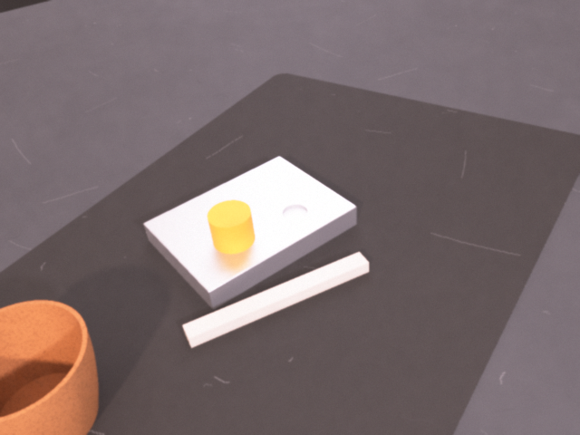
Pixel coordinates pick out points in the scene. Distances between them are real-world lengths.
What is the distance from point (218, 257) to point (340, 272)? around 6.3 centimeters
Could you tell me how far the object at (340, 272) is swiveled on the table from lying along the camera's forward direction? around 68 degrees
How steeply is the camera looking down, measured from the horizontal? around 39 degrees
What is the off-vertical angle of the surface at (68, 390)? around 4 degrees
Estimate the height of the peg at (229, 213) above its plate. around 1.8 centimeters
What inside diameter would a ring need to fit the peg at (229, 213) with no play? around 2.3 centimeters
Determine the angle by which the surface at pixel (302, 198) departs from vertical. around 90 degrees
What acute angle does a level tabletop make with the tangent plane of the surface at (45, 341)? around 79 degrees
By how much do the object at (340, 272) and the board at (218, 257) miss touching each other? around 0.8 centimeters
